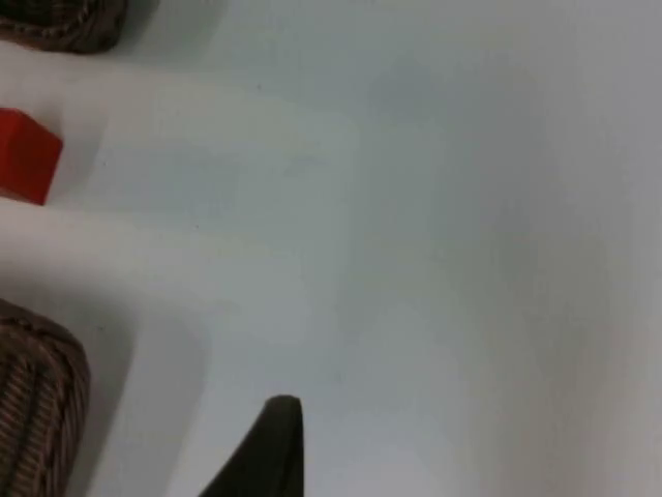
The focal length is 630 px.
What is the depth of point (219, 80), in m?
0.45
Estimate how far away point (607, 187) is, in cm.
39.4
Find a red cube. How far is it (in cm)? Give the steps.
Pixel: (28, 154)
Opposite edges: (31, 118), (31, 202)
Span in the image = 202 - 118 = 84 px
Actual span: about 5.7 cm
Depth = focal length * actual span / span in the image = 630 * 5.7 / 84 = 42.8 cm
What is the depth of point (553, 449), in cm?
36.2
